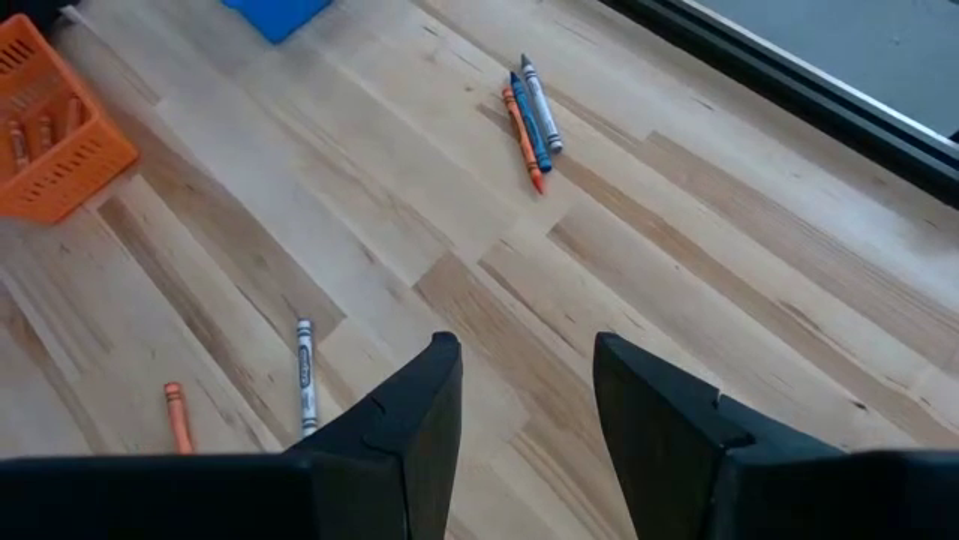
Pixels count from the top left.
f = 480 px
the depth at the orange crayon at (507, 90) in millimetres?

Approx. 373 mm.

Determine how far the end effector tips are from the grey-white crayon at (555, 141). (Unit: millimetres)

Approx. 270 mm.

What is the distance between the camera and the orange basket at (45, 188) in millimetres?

Approx. 366 mm.

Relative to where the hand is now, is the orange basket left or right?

Left.

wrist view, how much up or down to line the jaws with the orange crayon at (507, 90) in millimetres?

Up by 55 mm.

